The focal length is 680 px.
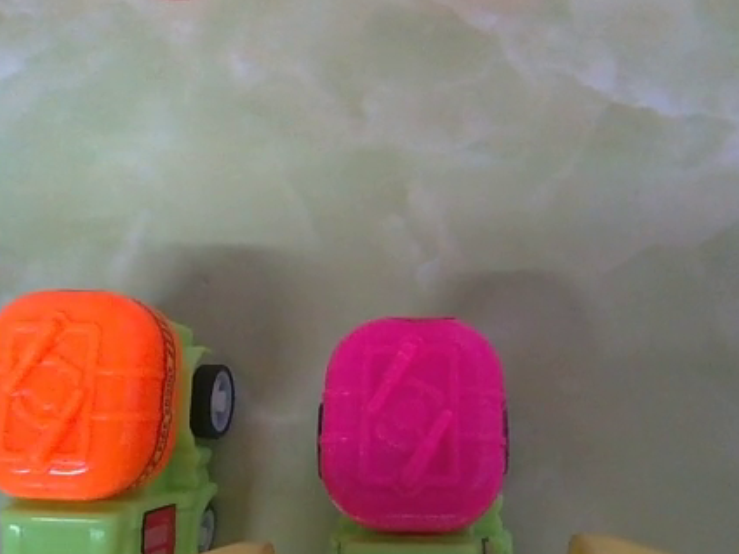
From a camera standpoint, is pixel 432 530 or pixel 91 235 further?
pixel 91 235

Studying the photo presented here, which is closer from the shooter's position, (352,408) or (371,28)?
(352,408)

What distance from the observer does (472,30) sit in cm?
13.7

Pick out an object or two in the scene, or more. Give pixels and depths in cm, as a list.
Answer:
- pink-topped toy (414, 441): 8.7 cm
- table (684, 237): 12.2 cm

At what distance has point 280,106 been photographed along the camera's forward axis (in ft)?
0.45

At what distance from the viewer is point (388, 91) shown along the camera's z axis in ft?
0.45

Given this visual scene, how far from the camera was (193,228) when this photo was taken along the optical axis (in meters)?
0.14

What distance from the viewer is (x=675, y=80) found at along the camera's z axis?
129 mm

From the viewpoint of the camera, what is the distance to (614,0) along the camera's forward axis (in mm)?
134

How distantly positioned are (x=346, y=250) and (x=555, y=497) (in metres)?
0.06

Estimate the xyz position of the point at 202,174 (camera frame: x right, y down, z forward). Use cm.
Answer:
(-3.3, -2.0, 13.7)

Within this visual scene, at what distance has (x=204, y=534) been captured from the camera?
0.12 m

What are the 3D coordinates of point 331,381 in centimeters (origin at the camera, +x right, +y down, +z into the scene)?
(-0.5, 1.4, 9.3)

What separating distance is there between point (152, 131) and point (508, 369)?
85 mm

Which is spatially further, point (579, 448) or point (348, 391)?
point (579, 448)

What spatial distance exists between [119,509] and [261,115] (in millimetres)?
79

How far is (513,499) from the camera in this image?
0.12 m
